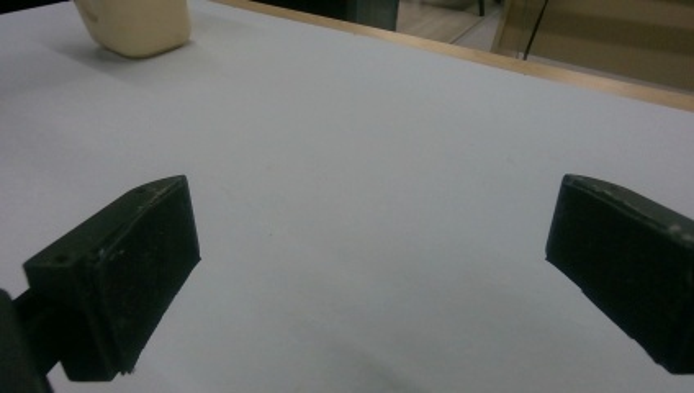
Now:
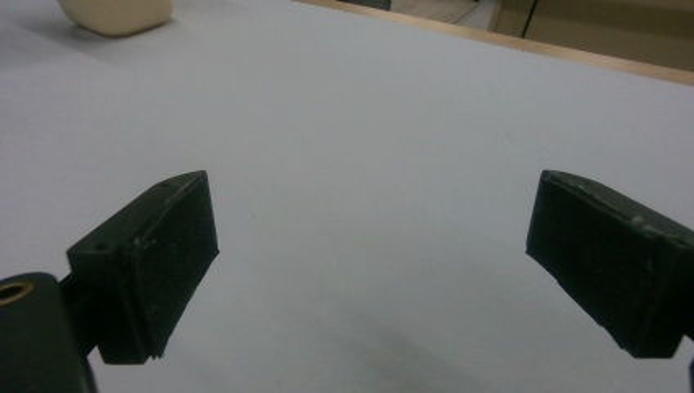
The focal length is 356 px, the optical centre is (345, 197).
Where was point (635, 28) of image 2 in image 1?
[637, 47]
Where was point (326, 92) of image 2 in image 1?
[337, 113]
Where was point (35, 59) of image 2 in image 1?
[63, 80]
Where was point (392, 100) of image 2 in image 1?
[399, 122]
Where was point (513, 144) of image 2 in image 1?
[515, 166]
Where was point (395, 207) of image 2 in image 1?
[404, 225]
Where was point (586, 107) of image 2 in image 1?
[586, 129]
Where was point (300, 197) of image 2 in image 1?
[314, 214]
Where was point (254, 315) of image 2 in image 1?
[273, 326]
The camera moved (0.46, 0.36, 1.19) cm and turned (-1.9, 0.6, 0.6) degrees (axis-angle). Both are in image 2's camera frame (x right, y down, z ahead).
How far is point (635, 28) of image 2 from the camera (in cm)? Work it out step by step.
In image 1: (637, 47)
Lens distortion: small
Without the rotation = (637, 47) rotated by (1.9, -0.6, -0.6) degrees = (633, 31)
Parallax in y = 31 - 28 = 3 px, too small to triangulate
Depth by eye ~ 118.0 cm
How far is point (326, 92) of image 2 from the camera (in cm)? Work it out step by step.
In image 1: (337, 113)
Lens distortion: small
Without the rotation = (337, 113) rotated by (1.9, -0.6, -0.6) degrees = (332, 101)
Parallax in y = 101 - 92 = 9 px, too small to triangulate
Depth by eye ~ 27.4 cm
